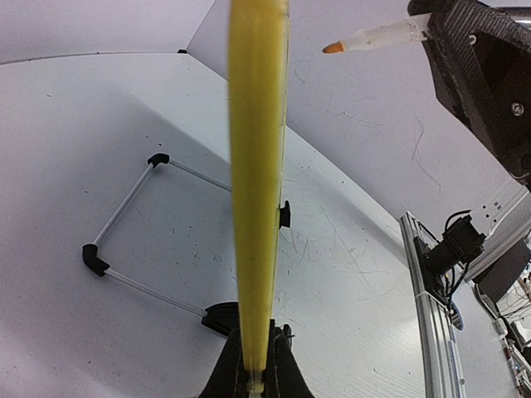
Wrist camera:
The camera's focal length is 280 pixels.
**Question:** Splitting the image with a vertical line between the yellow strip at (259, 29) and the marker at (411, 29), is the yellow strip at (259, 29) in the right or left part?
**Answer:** left

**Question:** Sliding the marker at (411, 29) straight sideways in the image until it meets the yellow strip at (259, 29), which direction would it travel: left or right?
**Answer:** left

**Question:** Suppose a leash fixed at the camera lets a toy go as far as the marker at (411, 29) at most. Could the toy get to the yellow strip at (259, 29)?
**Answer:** yes

